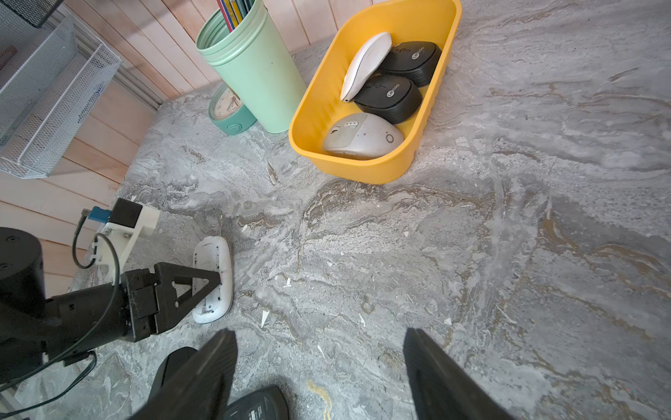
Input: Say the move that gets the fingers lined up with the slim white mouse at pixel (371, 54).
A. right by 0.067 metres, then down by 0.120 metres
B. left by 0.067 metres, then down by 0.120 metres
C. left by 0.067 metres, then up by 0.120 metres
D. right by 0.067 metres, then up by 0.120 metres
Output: D
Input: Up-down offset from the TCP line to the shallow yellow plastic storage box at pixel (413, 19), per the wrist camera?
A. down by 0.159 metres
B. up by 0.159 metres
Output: B
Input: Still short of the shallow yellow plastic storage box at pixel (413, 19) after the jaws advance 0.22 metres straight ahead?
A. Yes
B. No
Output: A
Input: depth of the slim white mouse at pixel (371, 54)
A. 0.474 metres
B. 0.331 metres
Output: B
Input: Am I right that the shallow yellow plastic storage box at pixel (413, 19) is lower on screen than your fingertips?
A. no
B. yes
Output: A
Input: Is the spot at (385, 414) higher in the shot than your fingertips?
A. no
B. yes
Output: A
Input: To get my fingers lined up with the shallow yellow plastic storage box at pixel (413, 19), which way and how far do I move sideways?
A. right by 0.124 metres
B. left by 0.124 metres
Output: A
